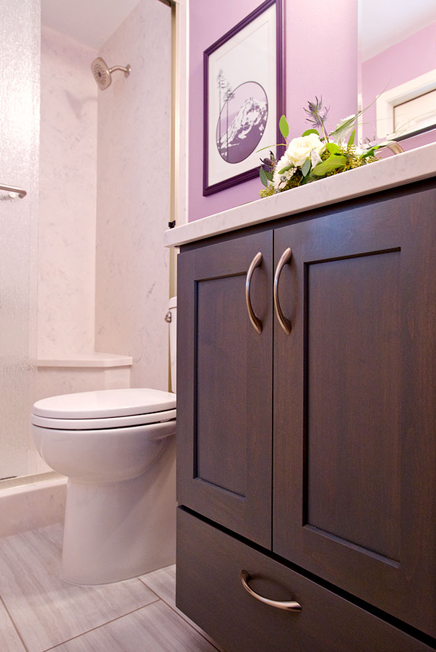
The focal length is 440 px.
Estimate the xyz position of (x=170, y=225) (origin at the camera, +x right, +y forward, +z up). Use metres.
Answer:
(-0.20, 1.91, 0.43)

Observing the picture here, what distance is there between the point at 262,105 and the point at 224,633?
1478 millimetres

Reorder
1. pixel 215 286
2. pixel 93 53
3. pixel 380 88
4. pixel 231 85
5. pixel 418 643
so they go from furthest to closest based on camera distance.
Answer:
pixel 93 53 → pixel 231 85 → pixel 380 88 → pixel 215 286 → pixel 418 643

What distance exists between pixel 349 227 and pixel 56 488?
152cm

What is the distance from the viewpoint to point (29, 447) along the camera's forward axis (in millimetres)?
1695

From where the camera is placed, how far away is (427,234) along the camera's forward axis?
0.53 meters

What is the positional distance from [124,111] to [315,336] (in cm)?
215

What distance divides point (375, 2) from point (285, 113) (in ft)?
1.18

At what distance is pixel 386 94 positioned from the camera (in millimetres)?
1105

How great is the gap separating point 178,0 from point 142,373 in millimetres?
1665

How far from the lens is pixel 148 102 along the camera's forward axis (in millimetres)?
2156

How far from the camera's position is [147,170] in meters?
2.15

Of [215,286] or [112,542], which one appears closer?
[215,286]

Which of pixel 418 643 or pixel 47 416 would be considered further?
pixel 47 416

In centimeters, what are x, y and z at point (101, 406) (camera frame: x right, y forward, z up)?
(-32, 121, -22)

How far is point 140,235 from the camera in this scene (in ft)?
7.23

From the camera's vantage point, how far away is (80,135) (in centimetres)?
262

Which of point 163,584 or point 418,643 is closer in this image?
point 418,643

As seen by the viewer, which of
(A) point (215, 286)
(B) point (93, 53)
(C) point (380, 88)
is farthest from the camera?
(B) point (93, 53)

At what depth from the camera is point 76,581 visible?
1.26 m

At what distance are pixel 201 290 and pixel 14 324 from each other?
1.06m

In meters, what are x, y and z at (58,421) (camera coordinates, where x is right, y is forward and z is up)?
(-0.42, 1.17, -0.25)

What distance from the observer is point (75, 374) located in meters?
2.08
